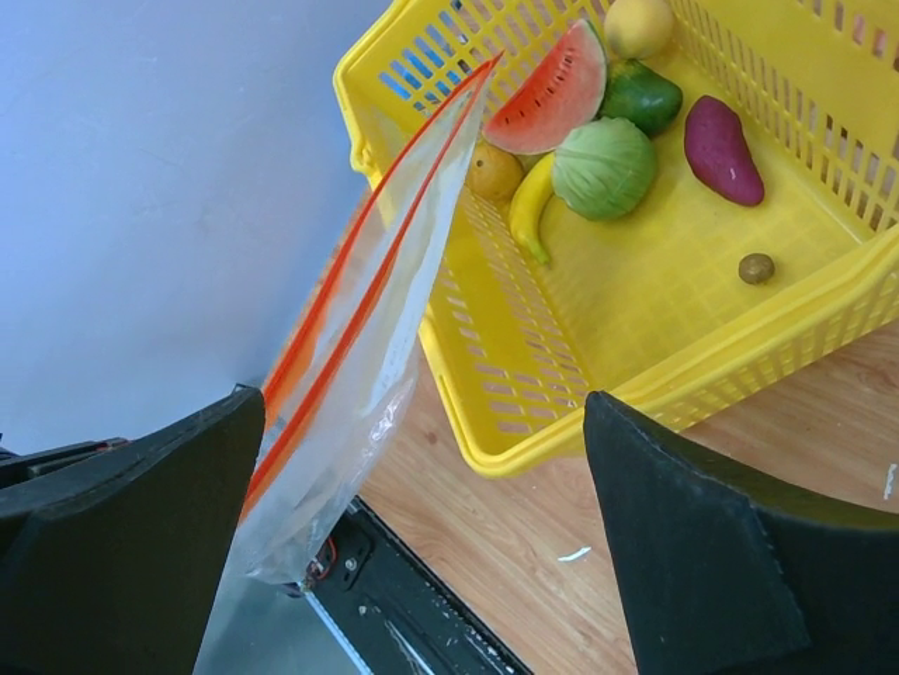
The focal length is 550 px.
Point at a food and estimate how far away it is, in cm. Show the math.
Location: (559, 97)
Edge pixels: (511, 151), (602, 48)
Apparent size = sqrt((602 - 511)^2 + (151 - 48)^2) = 137 px
True size: about 13.2 cm
Depth = focal length * true size / apparent size = 550 * 13.2 / 137 = 53.0 cm
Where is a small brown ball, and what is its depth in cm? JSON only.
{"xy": [756, 267], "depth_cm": 45.2}
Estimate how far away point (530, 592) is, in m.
0.52
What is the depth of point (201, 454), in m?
0.11
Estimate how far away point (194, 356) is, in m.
0.84
